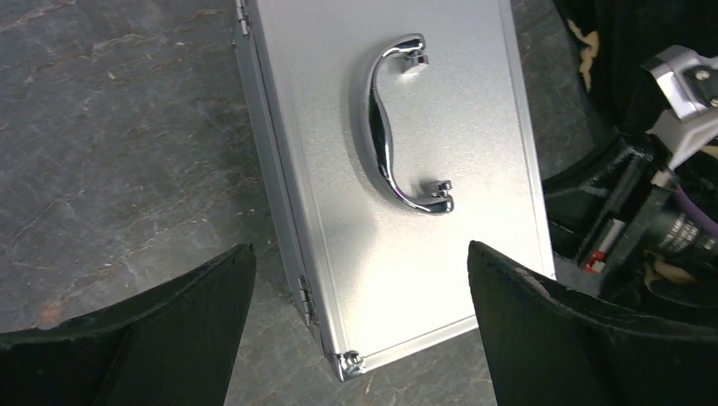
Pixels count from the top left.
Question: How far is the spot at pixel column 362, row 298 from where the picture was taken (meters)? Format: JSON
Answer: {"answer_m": 0.195}

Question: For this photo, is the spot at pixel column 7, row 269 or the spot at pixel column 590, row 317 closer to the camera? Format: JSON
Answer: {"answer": "spot at pixel column 590, row 317"}

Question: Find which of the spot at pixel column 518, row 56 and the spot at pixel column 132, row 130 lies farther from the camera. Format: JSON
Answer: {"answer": "spot at pixel column 132, row 130"}

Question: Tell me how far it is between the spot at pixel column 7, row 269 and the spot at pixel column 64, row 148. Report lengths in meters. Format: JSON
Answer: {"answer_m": 0.098}

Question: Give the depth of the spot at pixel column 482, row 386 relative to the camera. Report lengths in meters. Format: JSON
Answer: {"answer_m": 0.417}

